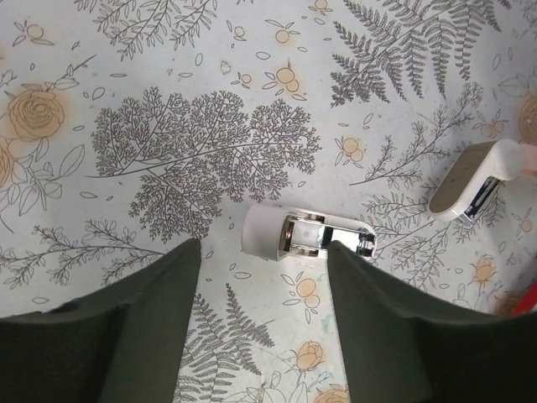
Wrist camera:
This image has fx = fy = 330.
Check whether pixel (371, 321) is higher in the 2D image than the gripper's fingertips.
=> No
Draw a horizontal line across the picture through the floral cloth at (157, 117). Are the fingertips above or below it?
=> Below
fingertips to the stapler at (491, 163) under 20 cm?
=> Yes
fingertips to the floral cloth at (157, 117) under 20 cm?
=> Yes
